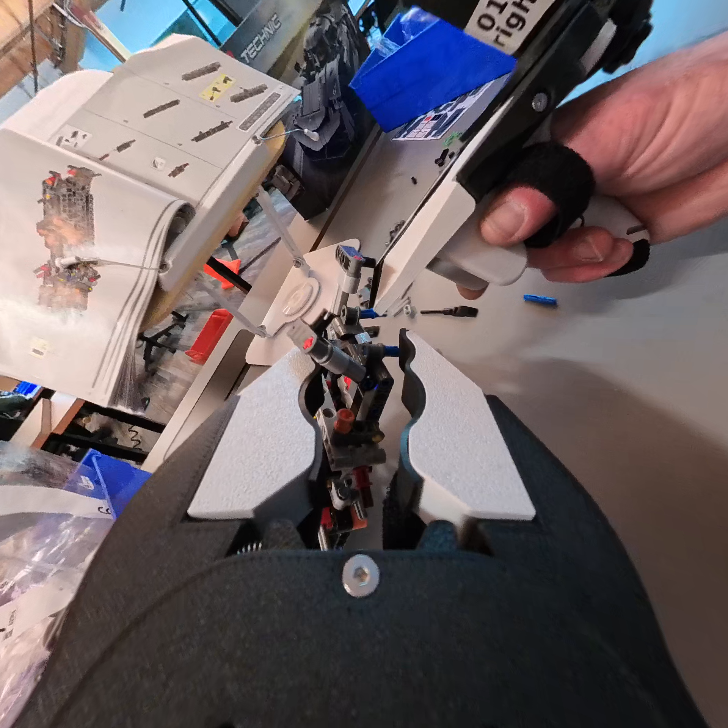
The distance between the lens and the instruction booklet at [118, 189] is 0.298m.
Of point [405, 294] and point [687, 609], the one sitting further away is point [405, 294].
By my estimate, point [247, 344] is 0.529m from the camera.
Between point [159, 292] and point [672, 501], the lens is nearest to point [672, 501].
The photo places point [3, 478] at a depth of 0.270m.
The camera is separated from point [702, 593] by 0.132m.
